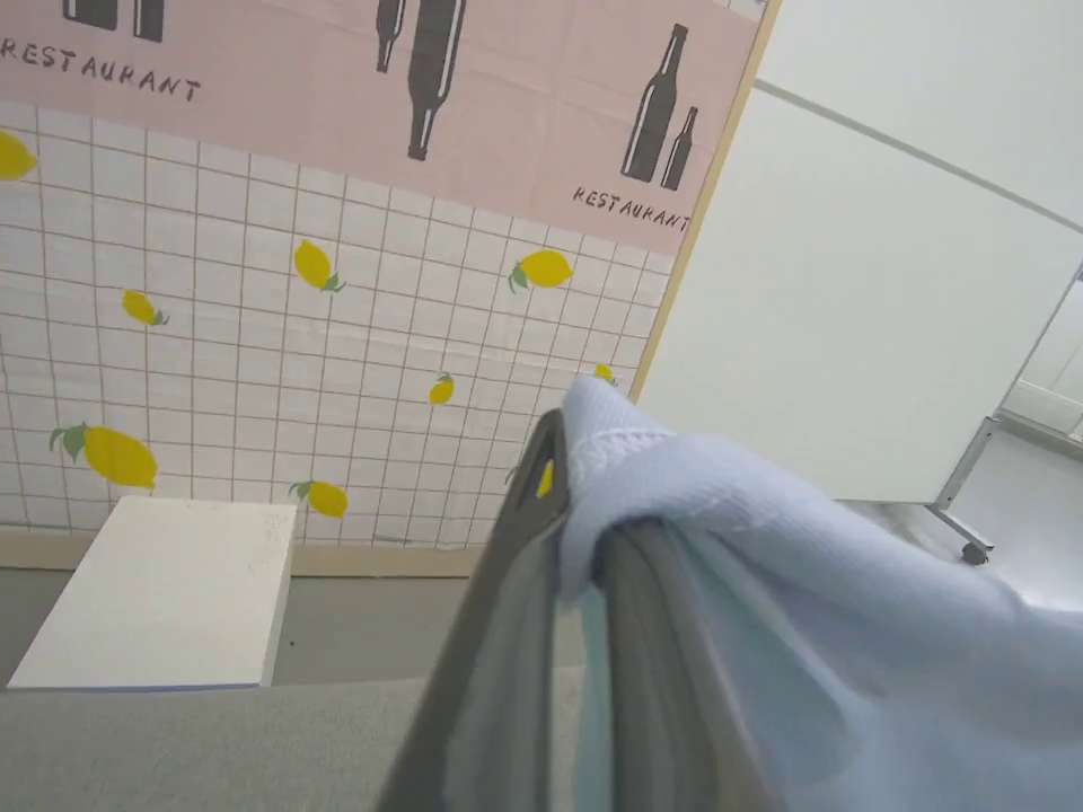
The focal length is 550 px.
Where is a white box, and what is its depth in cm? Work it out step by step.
Position in the image: (166, 597)
Endpoints: (62, 590), (285, 604)
Size in the image = √((285 − 62)² + (604 − 590)²) = 223 px
Real size ≈ 23.7 cm
Distance from the camera = focal length × real size ÷ size in the image = 550 × 23.7 ÷ 223 = 58.5 cm
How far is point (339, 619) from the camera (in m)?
0.83
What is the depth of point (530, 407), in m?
0.84
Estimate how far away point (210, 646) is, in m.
0.58
